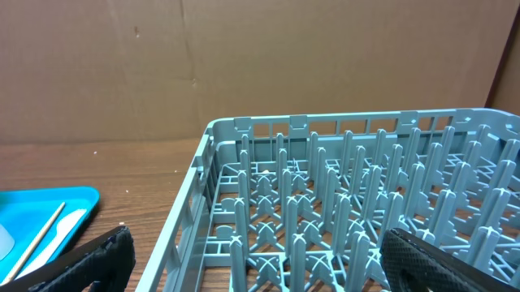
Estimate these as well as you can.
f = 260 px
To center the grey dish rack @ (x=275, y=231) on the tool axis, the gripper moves 21 mm right and 166 mm down.
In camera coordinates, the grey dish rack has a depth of 332 mm.
